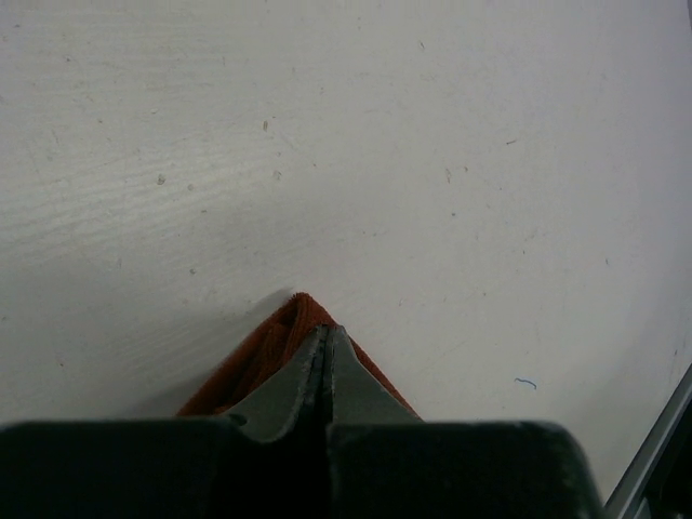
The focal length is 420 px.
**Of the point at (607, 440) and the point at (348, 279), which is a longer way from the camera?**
The point at (607, 440) is farther.

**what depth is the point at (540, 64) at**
27.4 cm.

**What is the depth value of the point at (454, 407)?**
About 21.3 cm.

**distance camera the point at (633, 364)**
It's 34.4 cm away.

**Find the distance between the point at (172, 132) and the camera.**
It's about 13.8 cm away.

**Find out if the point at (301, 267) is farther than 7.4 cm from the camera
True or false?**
true

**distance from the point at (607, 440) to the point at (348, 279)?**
It's about 26.6 cm.

